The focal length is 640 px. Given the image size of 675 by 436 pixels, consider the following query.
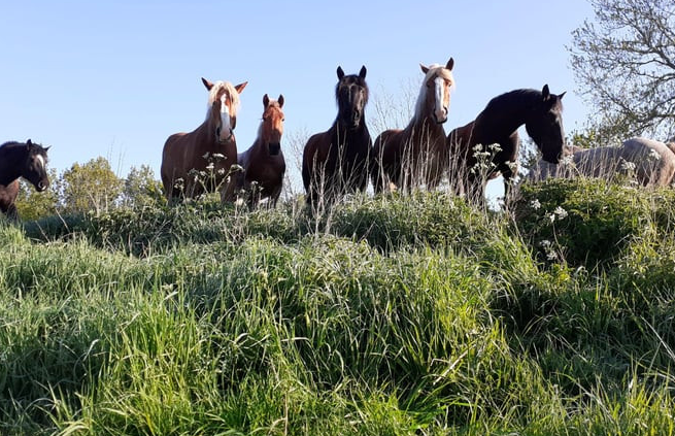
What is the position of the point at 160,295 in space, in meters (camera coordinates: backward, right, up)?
(-3.81, -1.06, -0.46)

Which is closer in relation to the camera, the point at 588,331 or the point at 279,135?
the point at 588,331

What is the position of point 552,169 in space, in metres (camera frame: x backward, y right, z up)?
(-10.19, 3.45, 0.78)

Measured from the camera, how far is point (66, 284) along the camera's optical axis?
5030 mm

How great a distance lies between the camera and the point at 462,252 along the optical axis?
5278 mm

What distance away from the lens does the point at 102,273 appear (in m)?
5.18

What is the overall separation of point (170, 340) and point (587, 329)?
2.73 metres

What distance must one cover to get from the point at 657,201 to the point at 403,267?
3.37 m

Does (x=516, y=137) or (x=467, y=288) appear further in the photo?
(x=516, y=137)

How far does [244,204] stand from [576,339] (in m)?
4.62

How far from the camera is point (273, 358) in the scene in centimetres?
353

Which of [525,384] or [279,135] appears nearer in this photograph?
[525,384]

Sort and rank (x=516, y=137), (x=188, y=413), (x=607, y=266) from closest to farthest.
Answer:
(x=188, y=413), (x=607, y=266), (x=516, y=137)

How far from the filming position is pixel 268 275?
415 centimetres

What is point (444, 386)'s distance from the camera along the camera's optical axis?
3.56 metres

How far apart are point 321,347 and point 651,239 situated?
11.4ft

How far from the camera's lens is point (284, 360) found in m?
3.45

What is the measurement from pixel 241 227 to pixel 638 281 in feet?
11.5

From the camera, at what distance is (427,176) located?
8.31 metres

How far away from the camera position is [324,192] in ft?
27.2

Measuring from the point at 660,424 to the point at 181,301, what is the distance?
255 centimetres

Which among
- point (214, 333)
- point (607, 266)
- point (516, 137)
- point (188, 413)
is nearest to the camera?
point (188, 413)

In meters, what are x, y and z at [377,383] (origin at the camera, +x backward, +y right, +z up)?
(-3.65, 0.23, -0.95)
